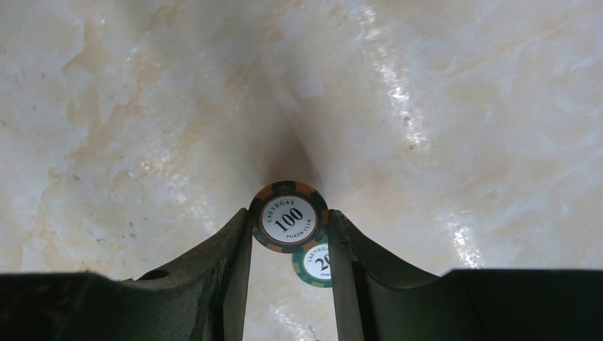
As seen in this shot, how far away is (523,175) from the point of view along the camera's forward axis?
0.158 metres

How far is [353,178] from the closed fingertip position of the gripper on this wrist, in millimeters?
37

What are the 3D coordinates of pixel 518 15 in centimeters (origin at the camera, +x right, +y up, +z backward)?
(9.2, 6.7, -12.9)

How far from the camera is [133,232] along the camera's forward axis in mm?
177

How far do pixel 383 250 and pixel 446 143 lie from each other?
0.276 ft

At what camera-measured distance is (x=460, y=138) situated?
15.1cm

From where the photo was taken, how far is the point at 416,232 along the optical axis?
0.571 ft

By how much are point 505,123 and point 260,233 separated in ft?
0.429

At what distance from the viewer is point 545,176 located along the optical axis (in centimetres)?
15.8

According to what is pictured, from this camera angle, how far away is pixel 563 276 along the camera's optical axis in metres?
0.034

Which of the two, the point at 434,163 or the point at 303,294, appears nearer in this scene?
the point at 434,163

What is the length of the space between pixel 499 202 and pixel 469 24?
94mm

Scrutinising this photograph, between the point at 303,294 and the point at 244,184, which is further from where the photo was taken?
the point at 303,294

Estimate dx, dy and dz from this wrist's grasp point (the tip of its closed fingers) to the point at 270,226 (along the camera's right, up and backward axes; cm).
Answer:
(-1.1, -0.6, -0.1)

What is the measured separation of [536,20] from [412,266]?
124 mm

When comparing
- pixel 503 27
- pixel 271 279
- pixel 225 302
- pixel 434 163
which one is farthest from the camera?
pixel 271 279

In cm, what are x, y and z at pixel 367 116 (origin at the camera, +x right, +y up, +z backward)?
(3.2, 2.7, -14.7)

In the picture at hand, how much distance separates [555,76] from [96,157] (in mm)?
226

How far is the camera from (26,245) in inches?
7.17

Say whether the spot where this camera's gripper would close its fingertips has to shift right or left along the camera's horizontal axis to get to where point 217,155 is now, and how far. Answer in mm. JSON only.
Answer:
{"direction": "left", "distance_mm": 39}

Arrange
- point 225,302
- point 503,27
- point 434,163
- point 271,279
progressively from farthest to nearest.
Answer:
point 271,279 > point 434,163 > point 503,27 > point 225,302

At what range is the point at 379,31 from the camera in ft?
0.434

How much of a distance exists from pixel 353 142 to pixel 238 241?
7.8cm

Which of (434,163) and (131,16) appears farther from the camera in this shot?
(434,163)

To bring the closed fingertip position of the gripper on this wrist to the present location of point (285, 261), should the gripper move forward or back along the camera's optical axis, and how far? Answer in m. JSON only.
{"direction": "forward", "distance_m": 0.035}

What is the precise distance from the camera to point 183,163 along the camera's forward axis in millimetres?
159

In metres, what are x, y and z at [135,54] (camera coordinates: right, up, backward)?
(-0.075, 0.053, -0.138)
